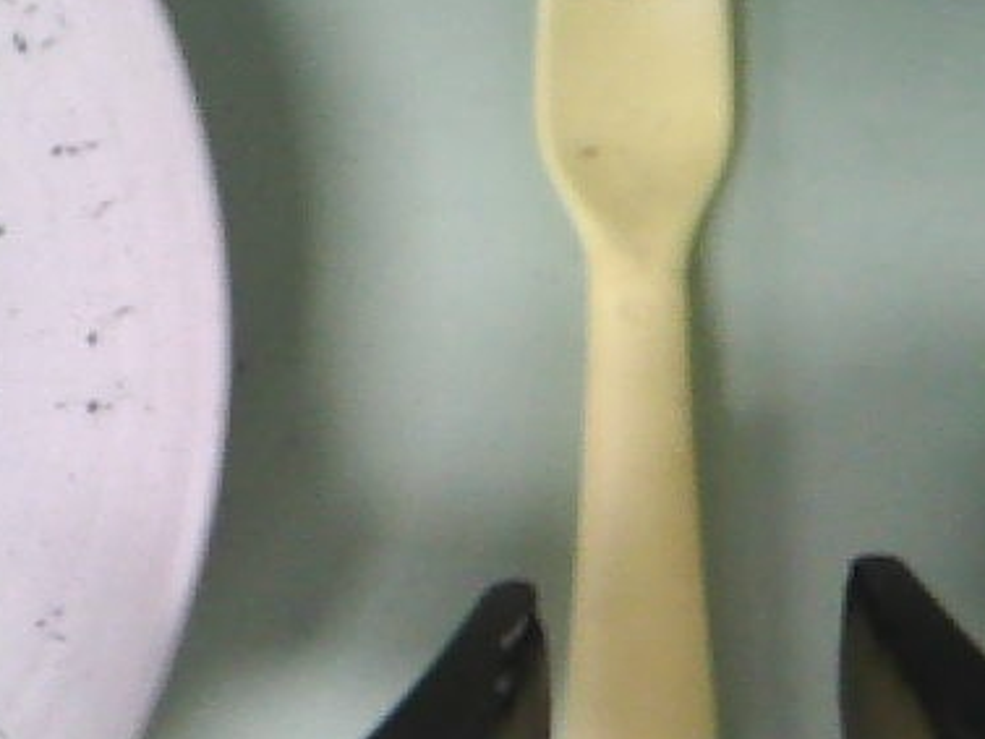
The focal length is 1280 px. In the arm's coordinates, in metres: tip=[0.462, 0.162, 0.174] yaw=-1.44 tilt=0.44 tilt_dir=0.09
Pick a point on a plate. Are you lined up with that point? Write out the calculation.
Plate: pixel (40, 236)
Spot straight below the gripper: (708, 601)
Offset right in the image ≈ -0.081 m
Offset up in the image ≈ 0.047 m
Image right, in the arm's axes = (cos(yaw), sin(yaw)) = (cos(-1.44), sin(-1.44)) = (0.130, -0.991)
Image up, in the arm's axes = (-sin(yaw), cos(yaw)) = (0.991, 0.130)
Move = offset right * image right + offset up * image up = -0.081 * (0.130, -0.991) + 0.047 * (0.991, 0.130) = (0.036, 0.086) m
Goal = tip + move = (0.462, 0.162) + (0.036, 0.086) = (0.498, 0.248) m
Length of the move = sqrt(0.036^2 + 0.086^2) = 0.093 m
Lined up (within 0.02 m)? 0.093 >= 0.02, so no
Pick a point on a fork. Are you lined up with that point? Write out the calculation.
Fork: pixel (630, 22)
Spot straight below the gripper: (708, 601)
Offset right in the image ≈ -0.008 m
Offset up in the image ≈ 0.074 m
Image right, in the arm's axes = (cos(yaw), sin(yaw)) = (cos(-1.44), sin(-1.44)) = (0.130, -0.991)
Image up, in the arm's axes = (-sin(yaw), cos(yaw)) = (0.991, 0.130)
Move = offset right * image right + offset up * image up = -0.008 * (0.130, -0.991) + 0.074 * (0.991, 0.130) = (0.072, 0.018) m
Goal = tip + move = (0.462, 0.162) + (0.072, 0.018) = (0.534, 0.180) m
Length of the move = sqrt(0.072^2 + 0.018^2) = 0.074 m
Lined up (within 0.02 m)? 0.074 >= 0.02, so no
